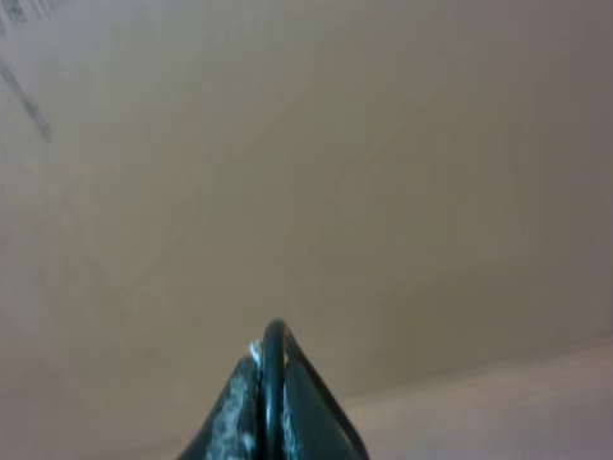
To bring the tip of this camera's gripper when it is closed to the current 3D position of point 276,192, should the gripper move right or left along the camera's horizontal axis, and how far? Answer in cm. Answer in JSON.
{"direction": "left", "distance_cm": 2.7}

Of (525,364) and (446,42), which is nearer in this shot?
(446,42)

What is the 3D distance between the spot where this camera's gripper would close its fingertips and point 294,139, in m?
0.358

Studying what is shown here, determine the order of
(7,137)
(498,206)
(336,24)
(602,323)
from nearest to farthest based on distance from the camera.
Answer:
(336,24), (7,137), (498,206), (602,323)

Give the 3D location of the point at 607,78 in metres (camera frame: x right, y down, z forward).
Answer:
(0.290, -0.147, 0.416)

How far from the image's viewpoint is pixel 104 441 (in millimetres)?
654

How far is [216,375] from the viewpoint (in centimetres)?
59.3

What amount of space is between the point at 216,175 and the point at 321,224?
13.0cm

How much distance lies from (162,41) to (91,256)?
265 mm

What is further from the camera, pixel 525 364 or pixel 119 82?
pixel 525 364

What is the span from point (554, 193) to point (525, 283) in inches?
4.85

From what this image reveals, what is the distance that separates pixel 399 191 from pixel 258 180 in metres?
0.154

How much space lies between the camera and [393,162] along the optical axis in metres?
0.447

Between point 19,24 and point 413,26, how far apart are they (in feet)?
1.189

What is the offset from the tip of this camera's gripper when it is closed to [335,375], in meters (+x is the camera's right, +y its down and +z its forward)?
(0.047, 0.174, 0.507)

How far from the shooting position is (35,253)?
47.8cm

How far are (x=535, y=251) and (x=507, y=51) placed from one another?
0.781 feet

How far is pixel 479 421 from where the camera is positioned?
551 mm

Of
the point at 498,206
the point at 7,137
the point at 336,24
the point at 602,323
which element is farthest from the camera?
the point at 602,323

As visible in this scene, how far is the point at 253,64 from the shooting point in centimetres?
39.1

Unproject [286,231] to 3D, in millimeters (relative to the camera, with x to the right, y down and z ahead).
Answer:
(-24, 2, 481)

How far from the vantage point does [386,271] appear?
51.5 cm

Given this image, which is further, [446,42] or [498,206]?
[498,206]

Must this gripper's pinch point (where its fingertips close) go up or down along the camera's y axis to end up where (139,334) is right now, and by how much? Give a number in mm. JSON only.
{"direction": "down", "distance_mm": 107}

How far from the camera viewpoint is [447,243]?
499 mm

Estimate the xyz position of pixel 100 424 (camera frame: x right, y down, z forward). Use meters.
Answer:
(-0.327, 0.309, 0.635)

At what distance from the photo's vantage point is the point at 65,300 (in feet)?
1.689
